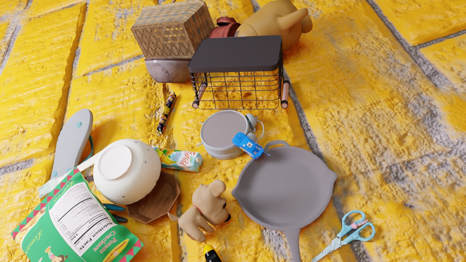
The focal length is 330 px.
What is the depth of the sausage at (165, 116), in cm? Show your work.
Edge pixels: (174, 92), (157, 135)
True size ≈ 12.6 cm
Size in the image = √((174 - 157)² + (135 - 92)²) = 46 px
Distance from the camera = focal length × true size / size in the image = 330 × 12.6 / 46 = 90.4 cm
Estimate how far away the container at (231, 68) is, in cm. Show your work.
Edge pixels: (188, 69), (283, 69)
True size ≈ 23.5 cm
Size in the image = 283 - 188 = 95 px
Distance from the camera = focal length × true size / size in the image = 330 × 23.5 / 95 = 81.6 cm
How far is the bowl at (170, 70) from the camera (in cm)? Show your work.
Edge pixels: (147, 69), (188, 69)
True size ≈ 11.9 cm
Size in the image = 188 - 147 = 41 px
Distance from the camera = focal length × true size / size in the image = 330 × 11.9 / 41 = 95.8 cm
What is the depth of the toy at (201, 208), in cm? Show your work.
Edge pixels: (179, 226), (225, 185)
True size ≈ 12.5 cm
Size in the image = √((225 - 179)² + (226 - 185)²) = 62 px
Distance from the camera = focal length × true size / size in the image = 330 × 12.5 / 62 = 66.5 cm
